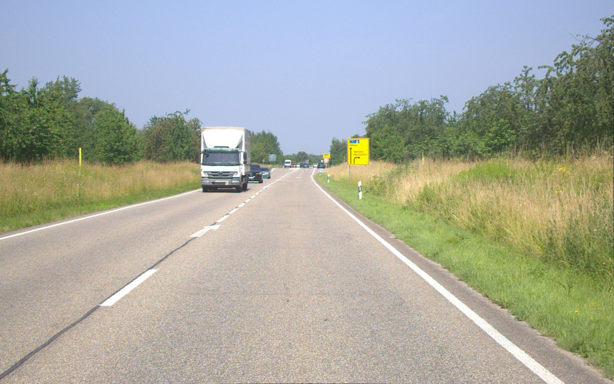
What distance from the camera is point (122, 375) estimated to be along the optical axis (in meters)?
8.04

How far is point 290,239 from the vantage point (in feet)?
73.0

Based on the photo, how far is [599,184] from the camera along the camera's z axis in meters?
22.3

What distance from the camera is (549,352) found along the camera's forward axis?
9.21m

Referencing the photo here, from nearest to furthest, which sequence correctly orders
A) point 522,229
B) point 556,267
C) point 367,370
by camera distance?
point 367,370 < point 556,267 < point 522,229

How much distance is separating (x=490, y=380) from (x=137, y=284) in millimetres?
6908

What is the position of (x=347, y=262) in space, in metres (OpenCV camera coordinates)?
(0.67, 1.17, 17.28)

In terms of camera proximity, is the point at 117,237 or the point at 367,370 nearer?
the point at 367,370

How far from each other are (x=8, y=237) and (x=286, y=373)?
15208mm

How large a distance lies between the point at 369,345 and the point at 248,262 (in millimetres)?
7746

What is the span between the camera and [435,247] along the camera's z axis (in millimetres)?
19371

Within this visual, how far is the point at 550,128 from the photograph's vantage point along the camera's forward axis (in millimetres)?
74558

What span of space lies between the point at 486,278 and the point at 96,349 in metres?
6.57

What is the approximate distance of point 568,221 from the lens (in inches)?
720

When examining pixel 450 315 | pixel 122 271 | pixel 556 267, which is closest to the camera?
pixel 450 315

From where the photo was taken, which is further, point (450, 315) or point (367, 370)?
point (450, 315)

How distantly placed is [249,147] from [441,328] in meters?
54.2

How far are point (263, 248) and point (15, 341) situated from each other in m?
10.6

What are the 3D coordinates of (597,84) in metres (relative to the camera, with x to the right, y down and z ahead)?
(10.60, -3.72, 39.65)

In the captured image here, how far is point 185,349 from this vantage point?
364 inches

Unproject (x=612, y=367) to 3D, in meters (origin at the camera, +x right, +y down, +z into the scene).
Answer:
(2.35, 1.36, 8.38)

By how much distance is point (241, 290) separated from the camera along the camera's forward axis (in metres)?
13.4

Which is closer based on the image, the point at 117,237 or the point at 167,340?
the point at 167,340
